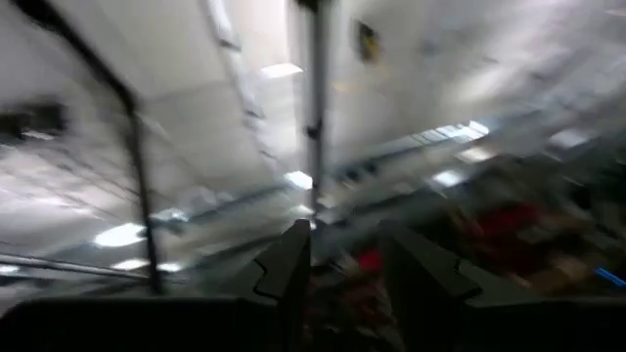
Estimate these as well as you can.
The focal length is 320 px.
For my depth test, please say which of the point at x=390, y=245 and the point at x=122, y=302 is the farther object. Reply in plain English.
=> The farther one is the point at x=390, y=245.
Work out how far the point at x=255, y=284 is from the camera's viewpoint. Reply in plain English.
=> Around 6.2 cm.
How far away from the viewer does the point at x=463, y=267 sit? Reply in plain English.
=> I'd say 7.0 cm.
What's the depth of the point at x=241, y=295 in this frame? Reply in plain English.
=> 5.8 cm from the camera.
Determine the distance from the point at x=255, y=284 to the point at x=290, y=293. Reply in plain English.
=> About 0.8 cm.
